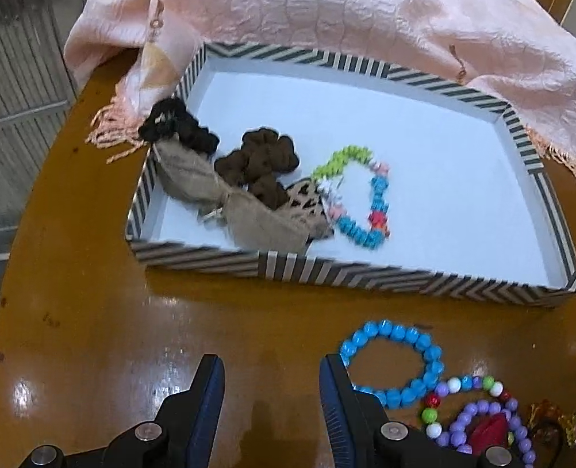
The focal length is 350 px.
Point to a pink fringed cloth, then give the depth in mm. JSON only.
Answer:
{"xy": [360, 3], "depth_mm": 290}

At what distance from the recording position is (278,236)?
0.198 meters

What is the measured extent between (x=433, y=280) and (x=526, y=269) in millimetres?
123

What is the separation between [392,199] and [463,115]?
0.174 meters

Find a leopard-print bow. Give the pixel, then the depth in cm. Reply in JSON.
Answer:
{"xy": [267, 218], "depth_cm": 20.0}

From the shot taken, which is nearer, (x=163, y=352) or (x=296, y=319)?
(x=163, y=352)

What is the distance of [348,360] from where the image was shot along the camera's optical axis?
0.621 feet

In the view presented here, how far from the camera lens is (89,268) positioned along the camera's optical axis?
211 mm

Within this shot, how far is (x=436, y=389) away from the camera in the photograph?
18.2cm

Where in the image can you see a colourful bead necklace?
(364,198)

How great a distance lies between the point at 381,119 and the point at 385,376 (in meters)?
0.231

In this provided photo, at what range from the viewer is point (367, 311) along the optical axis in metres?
0.214

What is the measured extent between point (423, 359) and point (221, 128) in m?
0.233

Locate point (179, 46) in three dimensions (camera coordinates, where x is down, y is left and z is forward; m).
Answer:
(-0.172, 0.095, 0.276)

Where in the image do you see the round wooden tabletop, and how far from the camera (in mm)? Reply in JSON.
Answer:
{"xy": [112, 348], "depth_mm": 184}

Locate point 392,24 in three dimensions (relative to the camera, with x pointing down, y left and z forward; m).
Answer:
(-0.217, -0.108, 0.306)

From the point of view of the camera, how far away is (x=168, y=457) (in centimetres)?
6.6

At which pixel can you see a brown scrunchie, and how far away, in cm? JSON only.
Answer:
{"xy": [262, 161], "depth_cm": 23.7}

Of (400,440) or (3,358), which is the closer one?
(400,440)

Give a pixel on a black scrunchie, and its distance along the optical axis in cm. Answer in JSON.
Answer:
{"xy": [175, 126], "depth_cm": 21.0}

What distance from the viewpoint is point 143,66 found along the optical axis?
0.266 metres

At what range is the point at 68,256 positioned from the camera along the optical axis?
0.214m

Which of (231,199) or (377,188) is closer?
(231,199)
